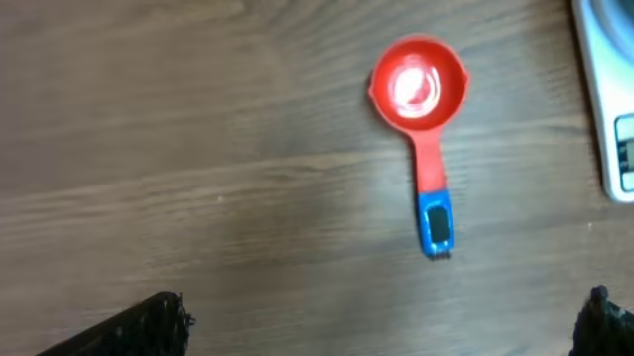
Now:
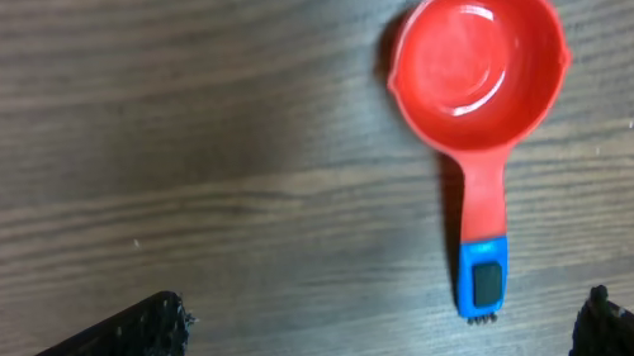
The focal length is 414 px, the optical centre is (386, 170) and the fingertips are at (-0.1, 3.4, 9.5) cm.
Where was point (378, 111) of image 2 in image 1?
[367, 118]
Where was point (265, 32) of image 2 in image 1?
[305, 74]
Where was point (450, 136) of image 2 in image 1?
[407, 123]
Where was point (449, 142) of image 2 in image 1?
[406, 126]
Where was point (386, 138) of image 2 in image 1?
[372, 134]
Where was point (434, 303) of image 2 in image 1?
[407, 246]
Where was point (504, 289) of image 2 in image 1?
[451, 230]
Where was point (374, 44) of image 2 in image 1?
[364, 80]
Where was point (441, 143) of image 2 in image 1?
[401, 127]
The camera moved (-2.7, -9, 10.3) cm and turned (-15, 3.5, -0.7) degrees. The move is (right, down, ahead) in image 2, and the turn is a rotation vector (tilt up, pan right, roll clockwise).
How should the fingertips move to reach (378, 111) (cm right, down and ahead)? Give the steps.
Same point in image 1: (367, 118)
Lens distortion: small
With the camera's turn undone = (367, 118) rotated by (15, -3.5, 0.7) degrees = (341, 0)
Parallax in y = 0 - 111 = -111 px
Pixels from centre = 0 - 170 = -170 px
Depth = (focal length × move down - pixels from centre × move ahead) / parallax = (414 × (-9) - (-170) × 10.3) / (-111) = (-3726 - (-1751)) / (-111) = -1975 / (-111) = 17.8 cm
Right of the camera = (x - centre x) × depth / focal length = (378 - 386) × 17.8 / 414 = -0.3 cm
Down from the camera = (y - centre y) × depth / focal length = (111 - 170) × 17.8 / 414 = -2.5 cm
From the fingertips = (right, down, depth) - fingertips = (-0.3, -2.5, 17.8) - (-0.1, 3.4, 9.5) = (-0.2, -5.9, 8.3) cm
Would closing now pinch that exact spot? no
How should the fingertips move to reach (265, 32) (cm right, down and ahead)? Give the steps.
Same point in image 1: (305, 74)
Lens distortion: small
With the camera's turn undone = (305, 74) rotated by (15, -3.5, 0.7) degrees = (270, -55)
Parallax in y = -55 - 32 = -87 px
Pixels from centre = -55 - 170 = -225 px
Depth = (focal length × move down - pixels from centre × move ahead) / parallax = (414 × (-9) - (-225) × 10.3) / (-87) = (-3726 - (-2317.5)) / (-87) = -1408.5 / (-87) = 16.2 cm
Right of the camera = (x - centre x) × depth / focal length = (265 - 386) × 16.2 / 414 = -4.7 cm
Down from the camera = (y - centre y) × depth / focal length = (32 - 170) × 16.2 / 414 = -5.4 cm
From the fingertips = (right, down, depth) - fingertips = (-4.7, -5.4, 16.2) - (-0.1, 3.4, 9.5) = (-4.6, -8.8, 6.7) cm
Would closing now pinch that exact spot? no
